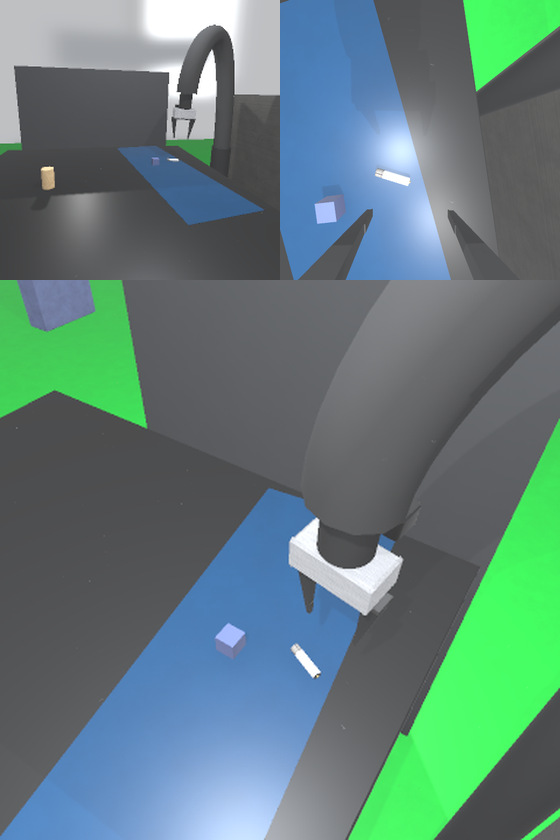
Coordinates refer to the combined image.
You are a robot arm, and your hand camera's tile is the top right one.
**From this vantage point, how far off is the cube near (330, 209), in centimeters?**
Somewhere near 17.1 centimeters.

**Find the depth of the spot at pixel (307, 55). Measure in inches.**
About 7.6 inches.

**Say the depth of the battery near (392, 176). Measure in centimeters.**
It's about 18.6 centimeters away.

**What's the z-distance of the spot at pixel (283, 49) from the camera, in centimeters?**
The camera is 19.1 centimeters from the spot at pixel (283, 49).

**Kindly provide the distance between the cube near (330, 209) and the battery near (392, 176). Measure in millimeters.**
Estimated: 81 millimeters.

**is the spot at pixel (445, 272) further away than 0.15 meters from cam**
Yes

